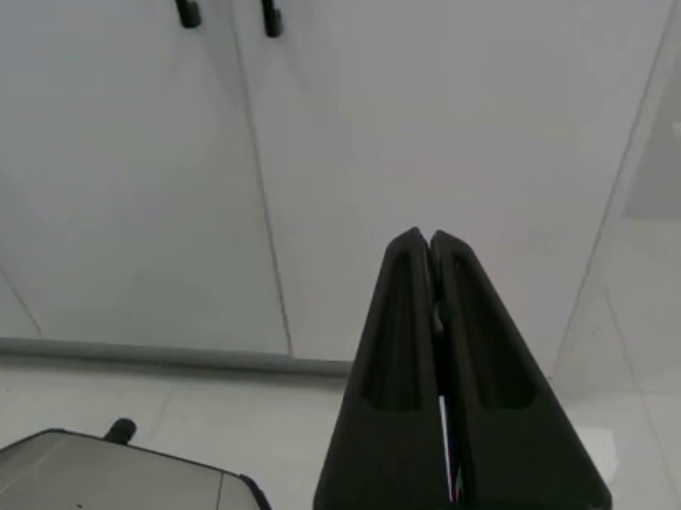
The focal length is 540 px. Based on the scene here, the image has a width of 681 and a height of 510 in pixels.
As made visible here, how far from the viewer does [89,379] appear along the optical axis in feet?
3.01

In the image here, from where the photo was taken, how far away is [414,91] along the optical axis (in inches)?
19.87

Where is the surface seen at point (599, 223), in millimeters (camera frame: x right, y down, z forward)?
(290, -35, 571)

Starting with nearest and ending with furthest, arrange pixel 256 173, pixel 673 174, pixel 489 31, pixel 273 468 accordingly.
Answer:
pixel 489 31, pixel 256 173, pixel 273 468, pixel 673 174

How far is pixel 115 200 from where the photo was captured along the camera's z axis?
0.66m

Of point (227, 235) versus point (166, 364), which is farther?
point (166, 364)

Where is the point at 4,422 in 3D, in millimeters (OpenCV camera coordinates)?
(-513, 258, 869)

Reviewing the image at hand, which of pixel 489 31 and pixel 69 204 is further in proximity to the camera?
pixel 69 204

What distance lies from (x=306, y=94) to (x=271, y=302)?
321mm

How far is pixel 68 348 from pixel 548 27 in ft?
2.88

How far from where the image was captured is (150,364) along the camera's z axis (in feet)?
3.05

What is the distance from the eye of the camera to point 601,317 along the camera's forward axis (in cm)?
95.4

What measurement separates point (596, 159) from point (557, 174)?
0.04 meters

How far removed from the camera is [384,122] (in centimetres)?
52.4

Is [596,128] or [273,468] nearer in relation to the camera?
[596,128]

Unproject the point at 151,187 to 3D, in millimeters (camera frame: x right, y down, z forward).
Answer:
(-215, -77, 643)

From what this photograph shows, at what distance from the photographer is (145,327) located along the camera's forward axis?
0.81m

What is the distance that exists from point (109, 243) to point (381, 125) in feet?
1.29

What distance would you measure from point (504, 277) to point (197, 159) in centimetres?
38.4

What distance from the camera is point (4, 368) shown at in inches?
37.26

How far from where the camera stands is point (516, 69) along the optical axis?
484mm

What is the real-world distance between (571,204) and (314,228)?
29.0 cm

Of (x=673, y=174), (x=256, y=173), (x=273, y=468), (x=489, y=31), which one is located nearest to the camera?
(x=489, y=31)
